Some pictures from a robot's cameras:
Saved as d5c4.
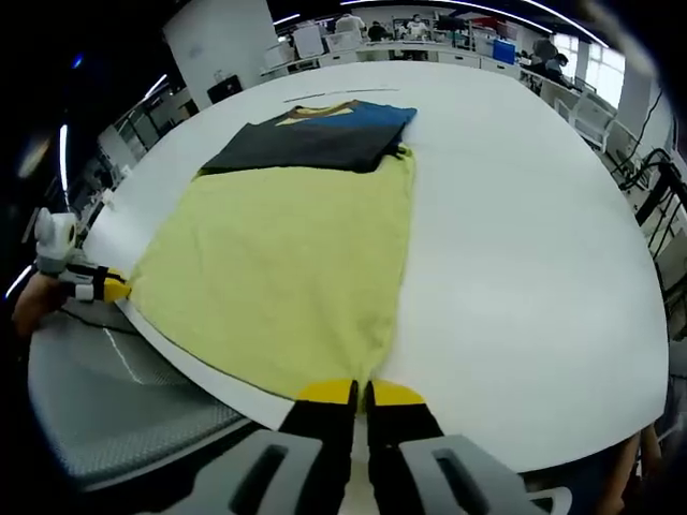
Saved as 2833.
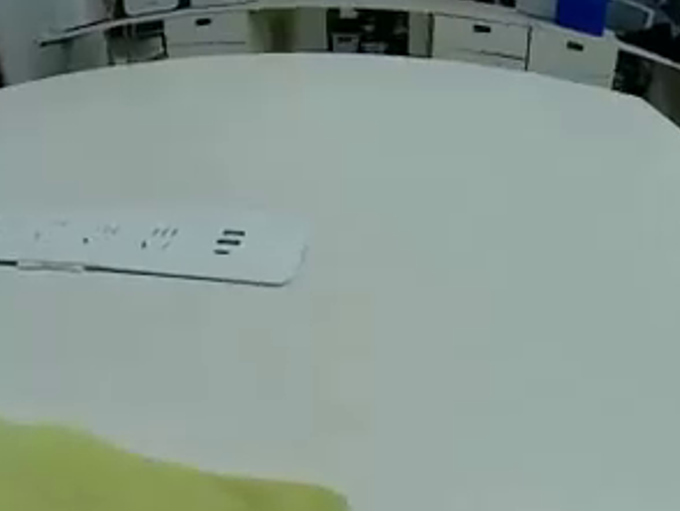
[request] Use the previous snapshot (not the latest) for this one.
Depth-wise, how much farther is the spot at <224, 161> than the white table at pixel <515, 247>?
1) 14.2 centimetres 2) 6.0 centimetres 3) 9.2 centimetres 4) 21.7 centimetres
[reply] 1
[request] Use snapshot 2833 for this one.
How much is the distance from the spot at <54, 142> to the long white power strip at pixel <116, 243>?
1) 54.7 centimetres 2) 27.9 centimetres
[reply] 2
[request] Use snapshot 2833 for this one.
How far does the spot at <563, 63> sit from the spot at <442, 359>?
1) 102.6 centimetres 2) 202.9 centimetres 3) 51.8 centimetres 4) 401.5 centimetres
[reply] 2
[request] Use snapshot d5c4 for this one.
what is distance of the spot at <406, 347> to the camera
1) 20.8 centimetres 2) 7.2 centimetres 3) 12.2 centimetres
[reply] 3
